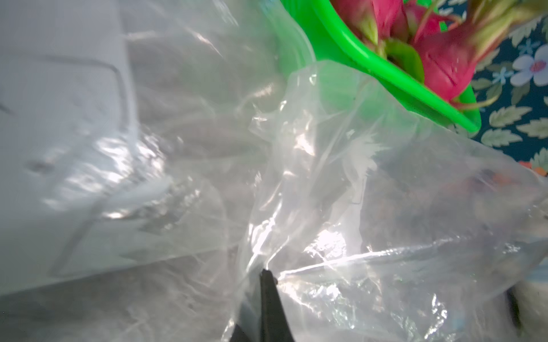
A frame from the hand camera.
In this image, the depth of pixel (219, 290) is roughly 149 mm.
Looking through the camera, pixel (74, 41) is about 64 mm away.
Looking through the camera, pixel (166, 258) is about 137 mm away.
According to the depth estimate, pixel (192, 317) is 136 mm from the camera.
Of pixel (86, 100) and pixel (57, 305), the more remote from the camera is pixel (57, 305).
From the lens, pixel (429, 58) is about 239 mm away.
